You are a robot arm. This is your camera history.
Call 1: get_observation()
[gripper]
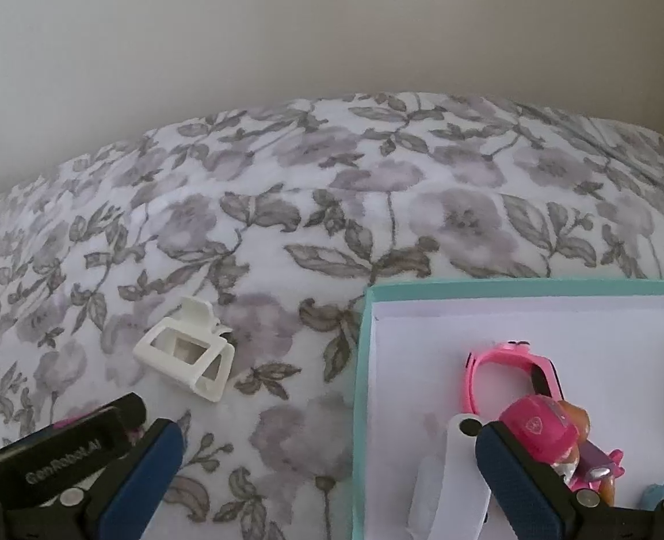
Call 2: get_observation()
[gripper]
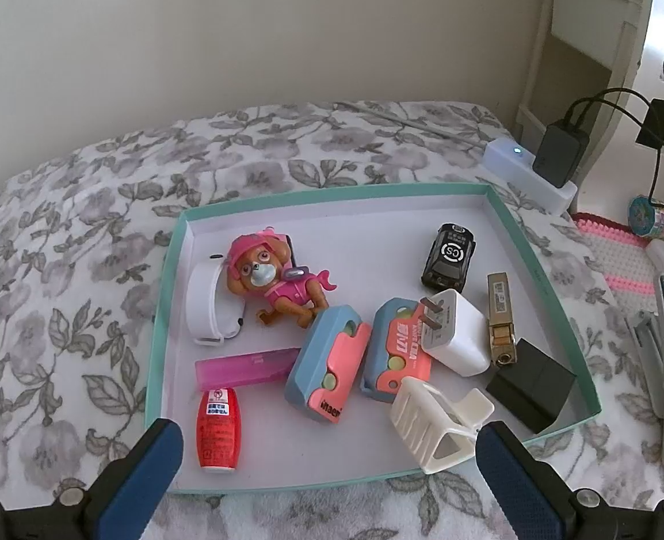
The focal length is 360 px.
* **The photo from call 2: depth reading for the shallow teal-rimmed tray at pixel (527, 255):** 0.269 m.
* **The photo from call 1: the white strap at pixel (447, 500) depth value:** 0.097 m.
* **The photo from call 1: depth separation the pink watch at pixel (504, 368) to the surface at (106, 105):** 0.249 m.
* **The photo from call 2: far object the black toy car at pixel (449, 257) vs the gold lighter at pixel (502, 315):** The black toy car.
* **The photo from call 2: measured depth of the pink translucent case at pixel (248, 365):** 0.209 m.
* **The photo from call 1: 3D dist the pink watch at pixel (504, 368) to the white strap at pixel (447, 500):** 0.090 m.
